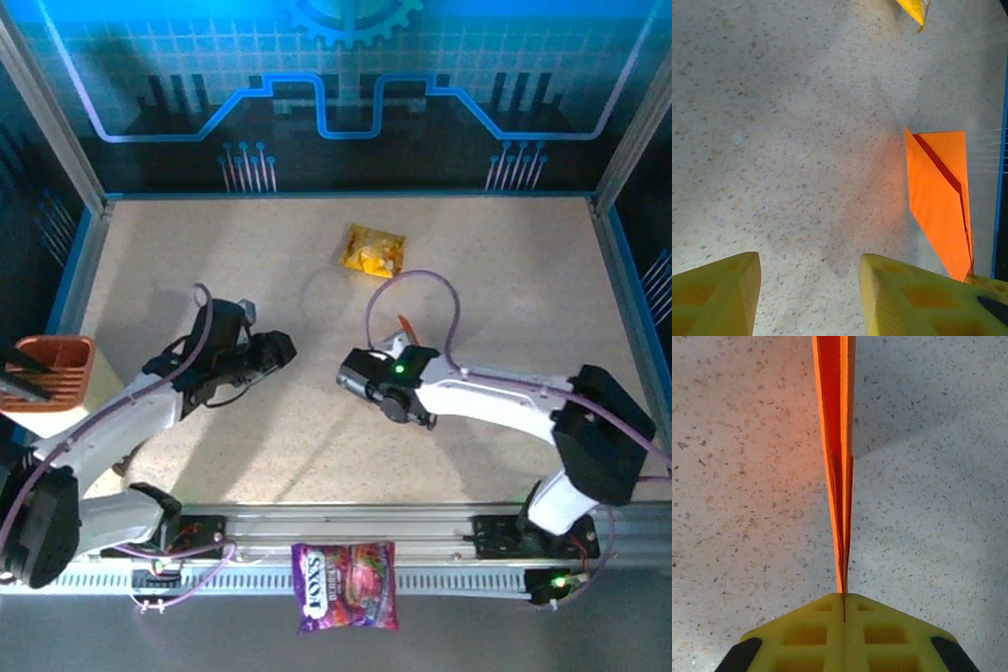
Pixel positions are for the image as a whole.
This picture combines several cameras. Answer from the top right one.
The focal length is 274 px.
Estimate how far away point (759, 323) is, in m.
0.210
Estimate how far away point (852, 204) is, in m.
0.279
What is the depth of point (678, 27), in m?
0.165
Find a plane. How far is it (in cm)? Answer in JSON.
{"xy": [934, 196], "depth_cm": 29.3}
